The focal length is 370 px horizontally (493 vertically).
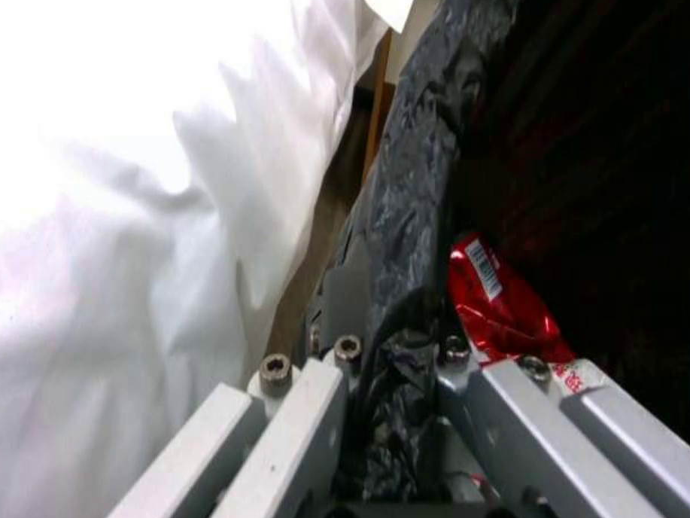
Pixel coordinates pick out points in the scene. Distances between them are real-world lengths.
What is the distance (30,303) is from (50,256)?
11 mm

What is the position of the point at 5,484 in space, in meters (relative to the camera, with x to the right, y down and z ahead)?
(-0.092, 0.046, 0.098)

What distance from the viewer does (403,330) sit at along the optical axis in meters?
0.093

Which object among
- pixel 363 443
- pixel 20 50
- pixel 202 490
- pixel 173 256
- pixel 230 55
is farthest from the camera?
pixel 230 55

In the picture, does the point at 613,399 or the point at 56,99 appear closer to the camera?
the point at 613,399

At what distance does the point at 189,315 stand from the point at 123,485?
2.14 inches

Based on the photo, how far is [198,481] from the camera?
0.215 ft

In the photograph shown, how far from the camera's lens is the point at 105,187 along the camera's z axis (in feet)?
0.412

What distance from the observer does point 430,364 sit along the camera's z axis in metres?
0.092

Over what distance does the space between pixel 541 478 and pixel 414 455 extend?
0.092ft

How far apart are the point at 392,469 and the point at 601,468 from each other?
42mm

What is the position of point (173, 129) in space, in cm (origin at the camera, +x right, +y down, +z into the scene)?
(-7.1, -4.0, 15.2)

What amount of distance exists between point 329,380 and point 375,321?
0.059 ft

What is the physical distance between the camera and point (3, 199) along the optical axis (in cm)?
9.7

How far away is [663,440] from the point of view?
6.8cm

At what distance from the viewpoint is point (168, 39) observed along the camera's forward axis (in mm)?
159

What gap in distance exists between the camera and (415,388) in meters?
0.090

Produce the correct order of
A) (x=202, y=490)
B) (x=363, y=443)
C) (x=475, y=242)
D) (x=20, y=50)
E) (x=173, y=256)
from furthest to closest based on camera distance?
(x=475, y=242), (x=173, y=256), (x=20, y=50), (x=363, y=443), (x=202, y=490)

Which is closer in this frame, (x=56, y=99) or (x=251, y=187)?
(x=56, y=99)

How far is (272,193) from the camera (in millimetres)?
228

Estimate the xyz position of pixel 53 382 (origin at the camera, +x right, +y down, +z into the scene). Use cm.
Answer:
(-8.9, 2.8, 11.1)

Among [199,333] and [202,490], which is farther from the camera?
[199,333]
